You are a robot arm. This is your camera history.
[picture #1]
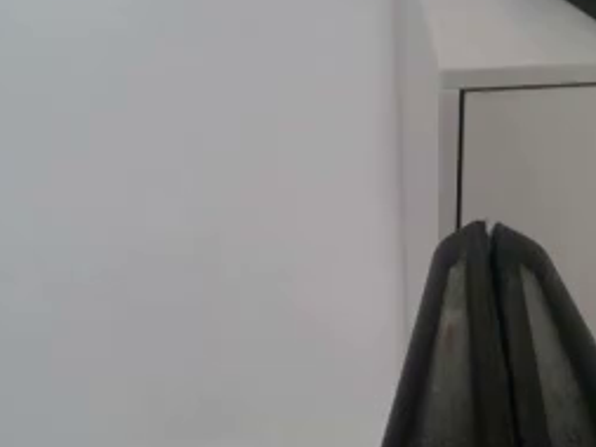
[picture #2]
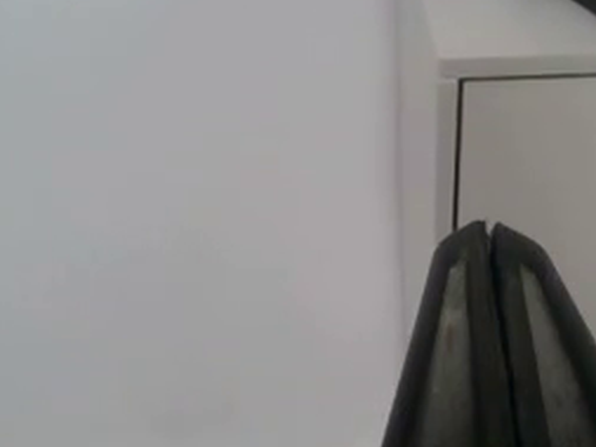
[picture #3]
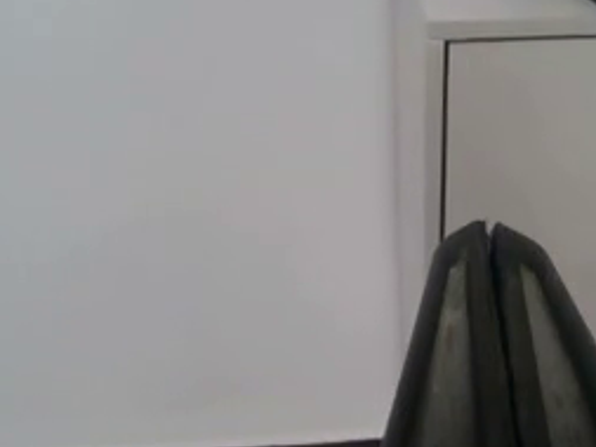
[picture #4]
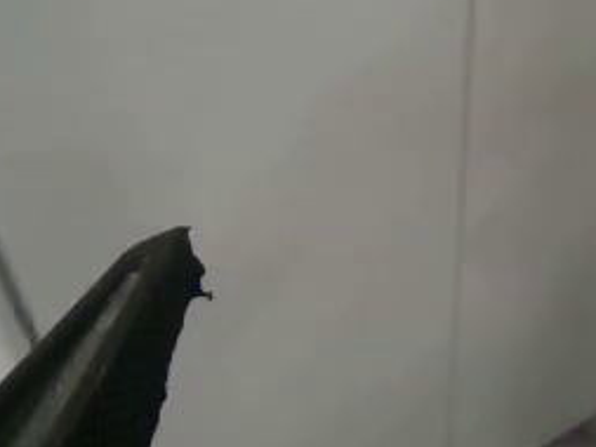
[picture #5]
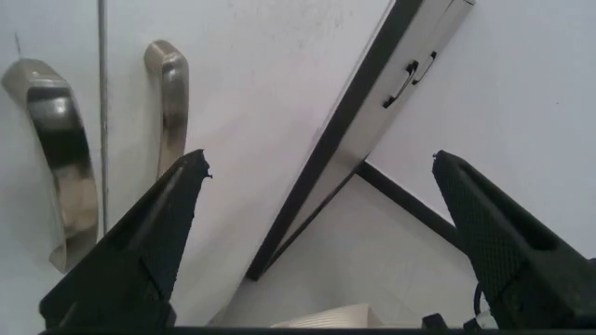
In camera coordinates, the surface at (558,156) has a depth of 90.5cm.
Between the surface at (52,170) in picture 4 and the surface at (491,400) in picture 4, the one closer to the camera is the surface at (52,170) in picture 4.
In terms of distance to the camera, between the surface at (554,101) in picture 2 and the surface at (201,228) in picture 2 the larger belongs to the surface at (201,228) in picture 2.
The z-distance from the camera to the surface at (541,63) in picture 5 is 82.8cm.
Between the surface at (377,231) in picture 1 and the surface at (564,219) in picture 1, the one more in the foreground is the surface at (564,219) in picture 1.
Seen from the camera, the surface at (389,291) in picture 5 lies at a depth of 96.3cm.
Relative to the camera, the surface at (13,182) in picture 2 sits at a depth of 64.3cm.
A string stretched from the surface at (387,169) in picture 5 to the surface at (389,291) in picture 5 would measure 46.1cm.
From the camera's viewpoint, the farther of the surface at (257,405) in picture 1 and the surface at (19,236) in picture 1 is the surface at (257,405) in picture 1.
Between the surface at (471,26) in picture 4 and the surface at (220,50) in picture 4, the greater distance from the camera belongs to the surface at (471,26) in picture 4.
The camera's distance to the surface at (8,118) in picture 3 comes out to 66.1cm.
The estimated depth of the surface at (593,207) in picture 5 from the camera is 91.4cm.
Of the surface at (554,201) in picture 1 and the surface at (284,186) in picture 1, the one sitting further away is the surface at (284,186) in picture 1.
